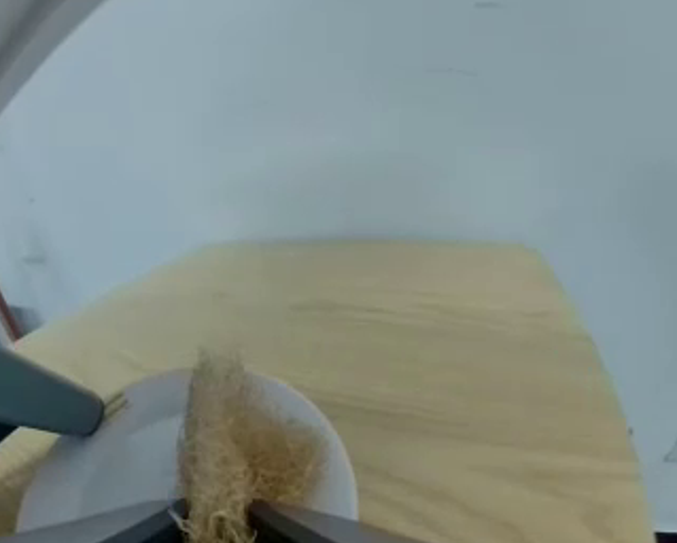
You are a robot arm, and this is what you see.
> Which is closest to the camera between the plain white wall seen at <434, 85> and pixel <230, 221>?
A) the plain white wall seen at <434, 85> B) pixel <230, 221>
A)
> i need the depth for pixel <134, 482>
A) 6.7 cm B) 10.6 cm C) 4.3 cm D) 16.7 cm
B)
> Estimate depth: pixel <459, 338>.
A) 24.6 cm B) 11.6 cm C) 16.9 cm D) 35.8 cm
A)
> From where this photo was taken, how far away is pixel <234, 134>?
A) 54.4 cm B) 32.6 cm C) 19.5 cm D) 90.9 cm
A)
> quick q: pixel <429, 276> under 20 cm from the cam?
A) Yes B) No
B)
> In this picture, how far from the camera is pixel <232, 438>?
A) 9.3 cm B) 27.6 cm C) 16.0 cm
A)
